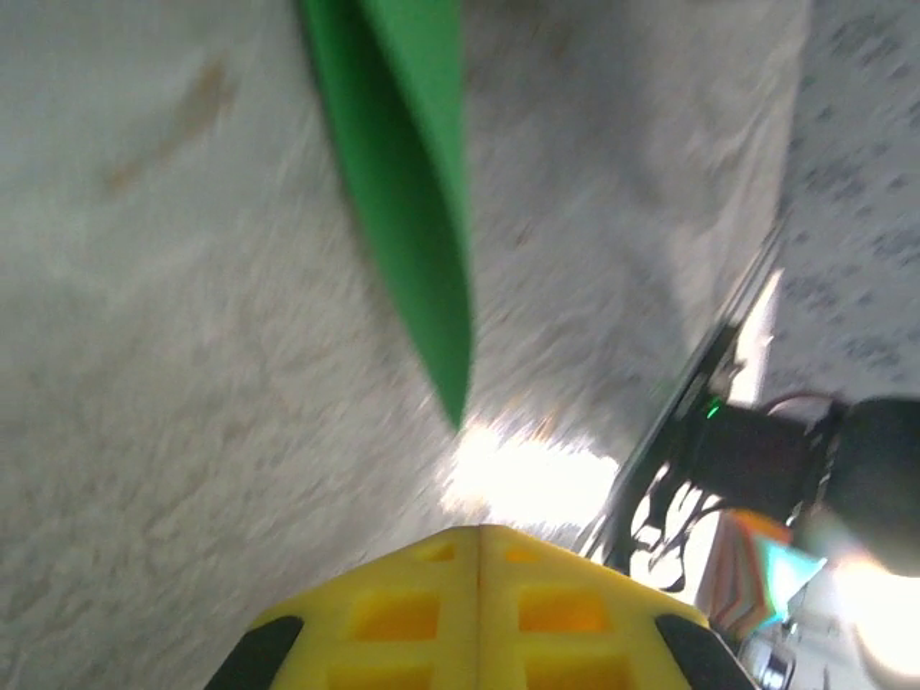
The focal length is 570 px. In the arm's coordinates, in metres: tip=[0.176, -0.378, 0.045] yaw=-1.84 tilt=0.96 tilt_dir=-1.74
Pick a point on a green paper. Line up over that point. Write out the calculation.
Green paper: pixel (388, 65)
Where the gripper would land: (336, 489)
Gap right in the picture ≈ 0.010 m
Gap up in the picture ≈ 0.075 m
Picture right, in the arm's axes = (cos(yaw), sin(yaw)) = (cos(-1.84), sin(-1.84)) = (-0.266, -0.964)
Picture up, in the arm's axes = (-sin(yaw), cos(yaw)) = (0.964, -0.266)
Move = gap right × picture right + gap up × picture up = 0.010 × (-0.266, -0.964) + 0.075 × (0.964, -0.266) = (0.070, -0.030) m
Goal = tip + move = (0.176, -0.378) + (0.070, -0.030) = (0.246, -0.408) m
Distance to move = √(0.070² + (-0.030)²) = 0.076 m
Lined up to begin with (within 0.02 m)? 0.076 ≥ 0.02, so no
